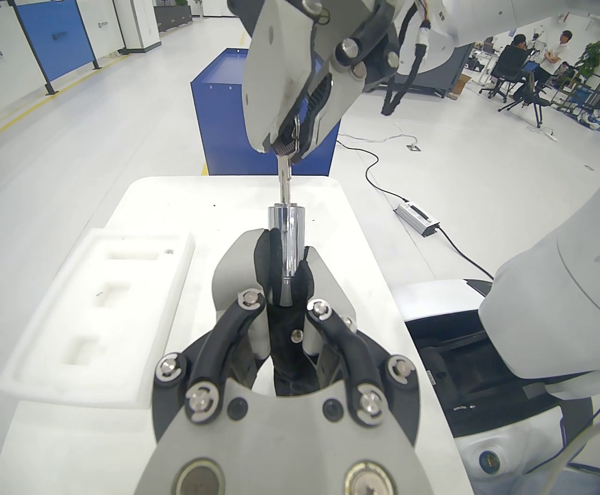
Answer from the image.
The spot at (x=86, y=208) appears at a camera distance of 138.3 centimeters.
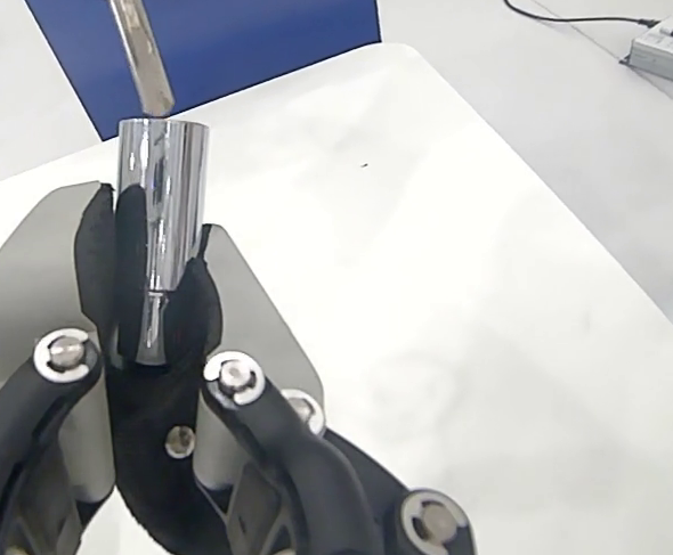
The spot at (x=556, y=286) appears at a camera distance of 42.8 centimeters.
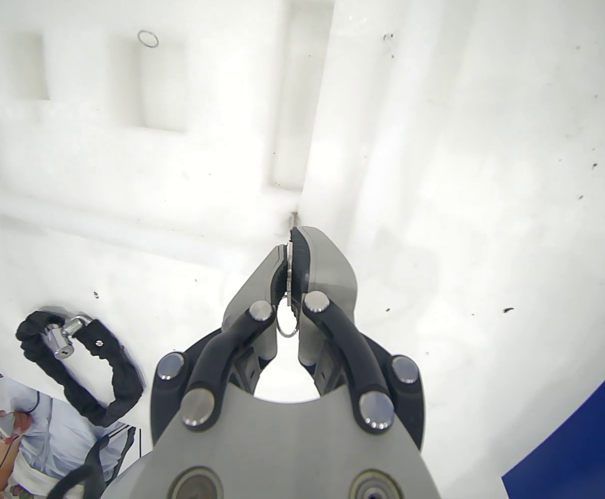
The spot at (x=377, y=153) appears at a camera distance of 14.7 centimeters.
